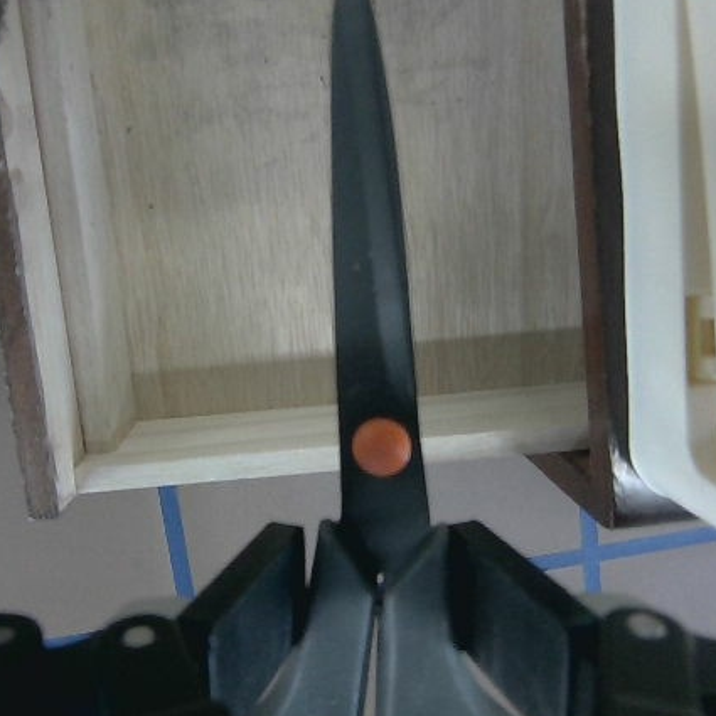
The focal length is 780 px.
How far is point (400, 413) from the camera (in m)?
0.128
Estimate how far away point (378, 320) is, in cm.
12.7
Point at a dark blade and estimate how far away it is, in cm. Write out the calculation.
Position in the image: (384, 511)
Opposite edges: (334, 265), (405, 259)
Size in the image = √((405 - 334)² + (265 - 259)²) = 71 px
True size ≈ 1.2 cm
Distance from the camera = focal length × true size / size in the image = 780 × 1.2 / 71 = 13.2 cm
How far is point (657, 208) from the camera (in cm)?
19.5
